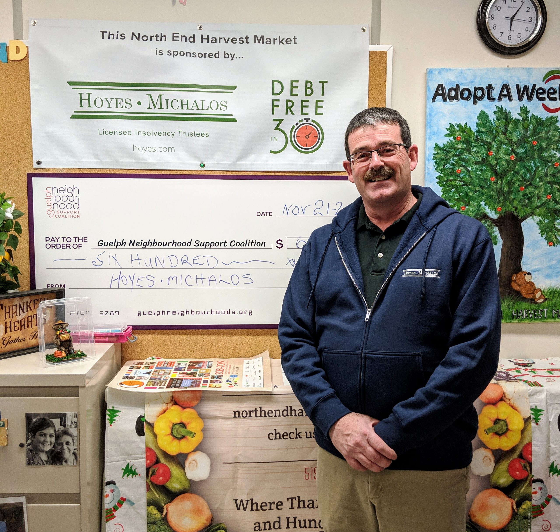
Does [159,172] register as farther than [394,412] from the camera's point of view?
Yes

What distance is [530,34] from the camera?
1757 millimetres

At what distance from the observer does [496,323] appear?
3.33 feet

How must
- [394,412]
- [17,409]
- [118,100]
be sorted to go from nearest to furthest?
[394,412] < [17,409] < [118,100]

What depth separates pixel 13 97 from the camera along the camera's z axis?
1.69 meters

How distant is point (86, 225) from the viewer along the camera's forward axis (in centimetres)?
173

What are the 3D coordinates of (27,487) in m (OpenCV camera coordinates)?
(-0.85, 0.75, 1.40)

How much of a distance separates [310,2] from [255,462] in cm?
184

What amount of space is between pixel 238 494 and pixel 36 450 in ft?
2.33

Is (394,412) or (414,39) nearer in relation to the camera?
(394,412)

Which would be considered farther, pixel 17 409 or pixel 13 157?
pixel 13 157

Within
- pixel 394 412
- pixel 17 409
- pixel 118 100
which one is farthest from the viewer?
pixel 118 100

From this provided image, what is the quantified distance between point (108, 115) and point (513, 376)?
1.91 meters

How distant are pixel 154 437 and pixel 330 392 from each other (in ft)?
2.49

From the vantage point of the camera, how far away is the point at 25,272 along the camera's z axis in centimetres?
174

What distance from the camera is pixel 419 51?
177 cm

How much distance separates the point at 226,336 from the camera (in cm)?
180

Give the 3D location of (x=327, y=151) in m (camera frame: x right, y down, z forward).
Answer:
(0.20, -0.48, 1.75)

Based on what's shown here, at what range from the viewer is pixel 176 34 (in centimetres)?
169

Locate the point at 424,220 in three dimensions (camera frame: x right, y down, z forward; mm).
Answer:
(400, -126, 1149)

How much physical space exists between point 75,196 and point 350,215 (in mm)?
1159

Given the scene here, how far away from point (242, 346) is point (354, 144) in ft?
3.25

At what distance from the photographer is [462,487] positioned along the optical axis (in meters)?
1.12
